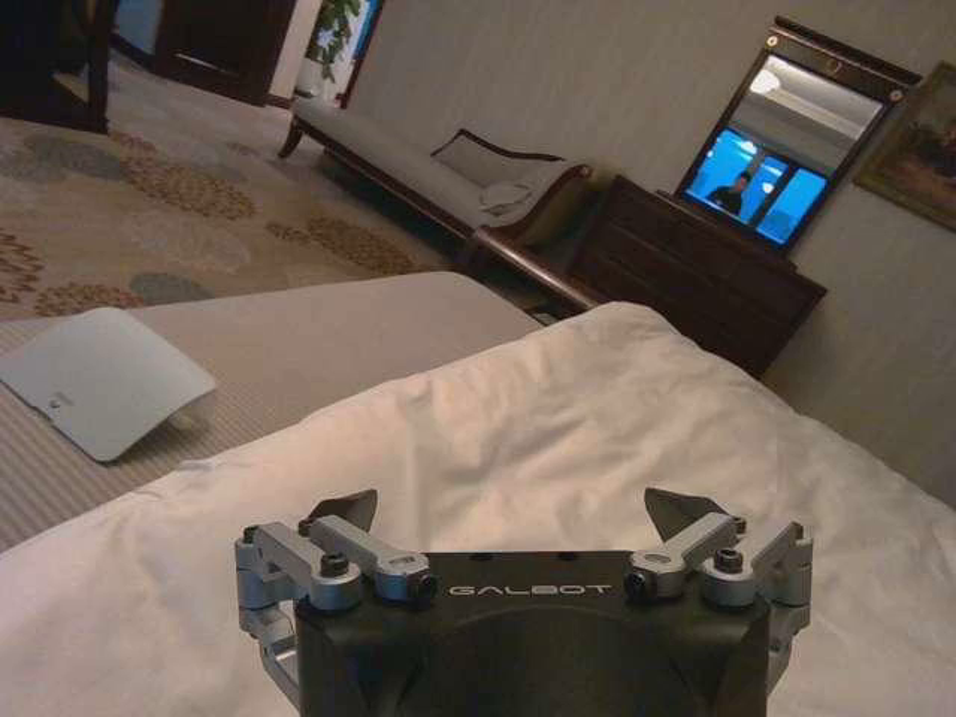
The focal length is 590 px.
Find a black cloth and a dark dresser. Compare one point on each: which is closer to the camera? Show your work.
Black cloth: at (725, 197), depth ≈ 319.0 cm
Dark dresser: at (732, 295), depth ≈ 286.4 cm
Comparison: 286.4 < 319.0
Closer to the camera: dark dresser
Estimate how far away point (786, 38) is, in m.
2.921
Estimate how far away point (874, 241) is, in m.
2.980
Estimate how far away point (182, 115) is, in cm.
328.8
